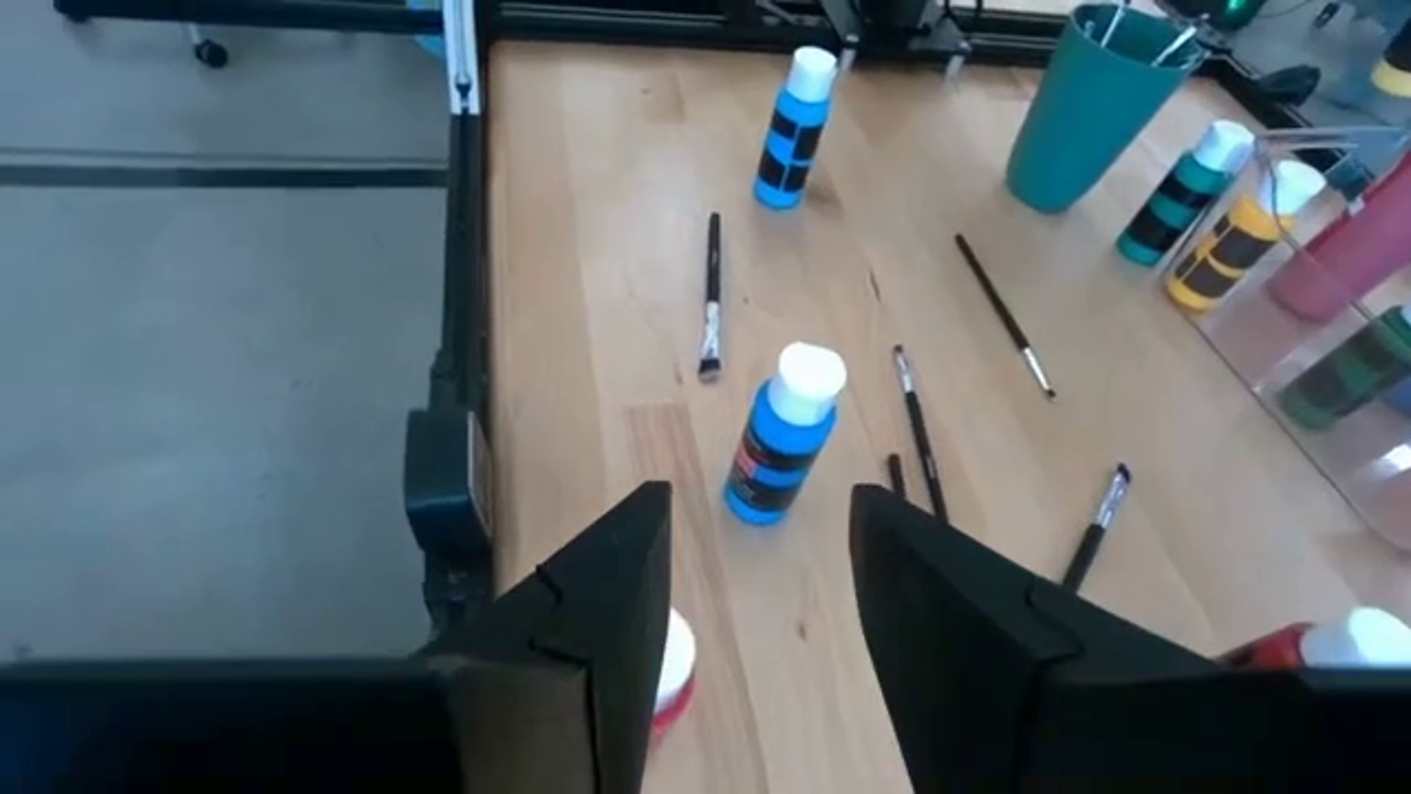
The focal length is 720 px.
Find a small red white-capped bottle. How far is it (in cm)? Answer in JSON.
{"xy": [1363, 640], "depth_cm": 23.8}
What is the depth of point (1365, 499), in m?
0.411
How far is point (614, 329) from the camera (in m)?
0.404
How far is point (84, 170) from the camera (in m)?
1.514
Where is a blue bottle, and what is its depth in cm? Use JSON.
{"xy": [796, 398], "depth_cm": 27.3}
